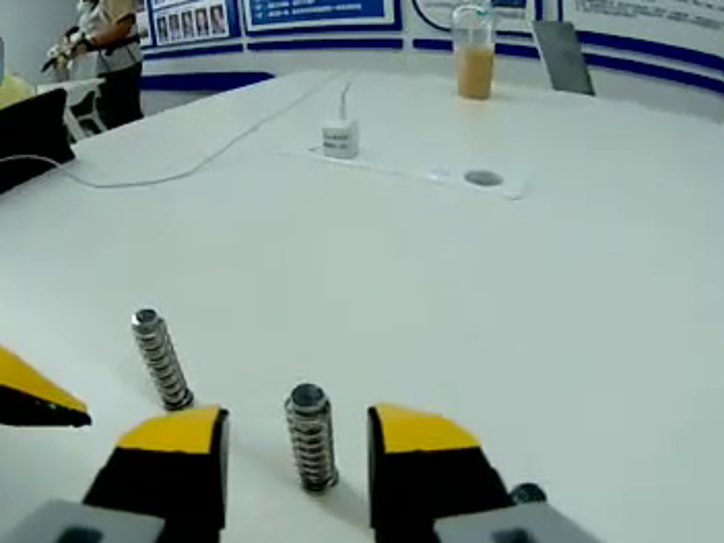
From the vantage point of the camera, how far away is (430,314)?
10.15 inches

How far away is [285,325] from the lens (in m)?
0.253

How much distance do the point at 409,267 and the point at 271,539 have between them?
201 millimetres

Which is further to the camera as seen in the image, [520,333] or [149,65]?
[149,65]

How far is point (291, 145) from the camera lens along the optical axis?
53.7cm

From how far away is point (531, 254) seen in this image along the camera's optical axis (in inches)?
12.09

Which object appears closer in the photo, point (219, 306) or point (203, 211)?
point (219, 306)

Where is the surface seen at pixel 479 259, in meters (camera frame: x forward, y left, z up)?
(0.306, -0.085, 0.007)

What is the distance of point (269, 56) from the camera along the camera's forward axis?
2594 mm

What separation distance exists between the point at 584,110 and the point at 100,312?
805mm

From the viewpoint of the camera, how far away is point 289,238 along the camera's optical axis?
1.113 ft

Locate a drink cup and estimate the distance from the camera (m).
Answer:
(473, 52), 0.689 m

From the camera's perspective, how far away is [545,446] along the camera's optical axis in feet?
0.574

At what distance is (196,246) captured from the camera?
33.1 centimetres

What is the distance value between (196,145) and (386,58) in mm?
1941

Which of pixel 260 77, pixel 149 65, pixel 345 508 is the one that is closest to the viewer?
pixel 345 508

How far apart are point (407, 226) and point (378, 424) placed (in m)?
0.260

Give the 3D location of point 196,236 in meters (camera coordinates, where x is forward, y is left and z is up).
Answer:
(0.343, 0.137, 0.027)
